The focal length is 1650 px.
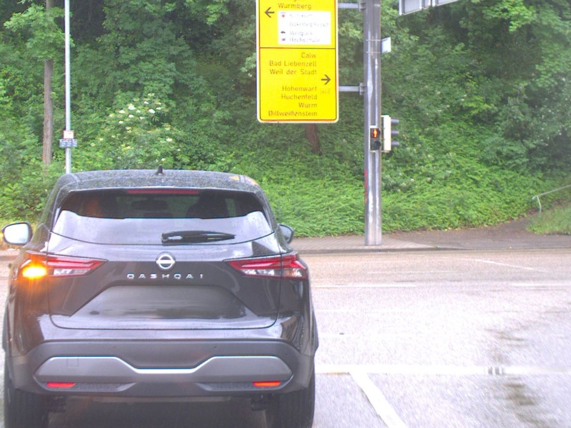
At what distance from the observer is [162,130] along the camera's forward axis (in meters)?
44.6

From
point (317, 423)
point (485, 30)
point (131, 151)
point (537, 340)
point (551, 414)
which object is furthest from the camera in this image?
point (485, 30)

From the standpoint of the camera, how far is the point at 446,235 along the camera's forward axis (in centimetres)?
4393

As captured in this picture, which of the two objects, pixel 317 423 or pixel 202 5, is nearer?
pixel 317 423

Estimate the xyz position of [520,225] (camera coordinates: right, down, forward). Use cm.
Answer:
(654, 33, 4608)

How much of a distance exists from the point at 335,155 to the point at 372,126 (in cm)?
165

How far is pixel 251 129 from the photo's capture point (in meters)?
47.5

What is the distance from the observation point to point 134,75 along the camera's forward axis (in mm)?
45538

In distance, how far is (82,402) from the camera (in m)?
8.66

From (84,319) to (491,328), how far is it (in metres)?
10.1

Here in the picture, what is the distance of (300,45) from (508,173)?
10683 millimetres

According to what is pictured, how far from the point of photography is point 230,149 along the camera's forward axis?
45.9m

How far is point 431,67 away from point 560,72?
4.81 m

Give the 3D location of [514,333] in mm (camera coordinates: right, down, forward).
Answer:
(2414, 1255, 17457)

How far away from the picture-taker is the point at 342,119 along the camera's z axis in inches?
1572

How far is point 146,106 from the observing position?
44.7 meters

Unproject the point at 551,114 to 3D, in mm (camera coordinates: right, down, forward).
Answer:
(7811, -2898, 48732)

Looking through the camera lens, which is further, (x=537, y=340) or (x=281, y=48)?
(x=281, y=48)

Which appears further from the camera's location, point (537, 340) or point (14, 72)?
point (14, 72)

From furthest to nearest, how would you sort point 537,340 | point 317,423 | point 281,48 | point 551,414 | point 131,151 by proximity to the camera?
point 131,151 > point 281,48 > point 537,340 > point 551,414 > point 317,423

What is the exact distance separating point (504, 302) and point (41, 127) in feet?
82.3

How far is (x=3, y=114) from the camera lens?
46.5 m

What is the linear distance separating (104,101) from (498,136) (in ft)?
38.1
